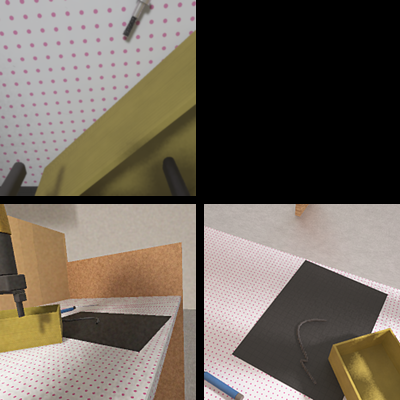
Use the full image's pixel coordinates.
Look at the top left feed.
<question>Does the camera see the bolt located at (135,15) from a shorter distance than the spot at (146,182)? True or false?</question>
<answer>True</answer>
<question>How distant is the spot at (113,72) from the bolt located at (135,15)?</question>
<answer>5.2 centimeters</answer>
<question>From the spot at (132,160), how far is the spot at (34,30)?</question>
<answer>16.3 centimeters</answer>
